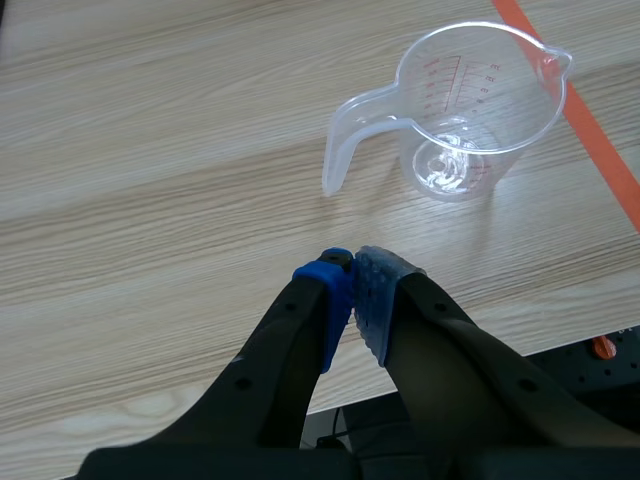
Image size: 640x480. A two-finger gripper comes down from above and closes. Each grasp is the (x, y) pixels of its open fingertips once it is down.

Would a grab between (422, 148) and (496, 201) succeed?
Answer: No

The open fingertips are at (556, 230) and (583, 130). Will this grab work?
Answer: No

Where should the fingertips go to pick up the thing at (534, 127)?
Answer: [[438, 209], [477, 141]]

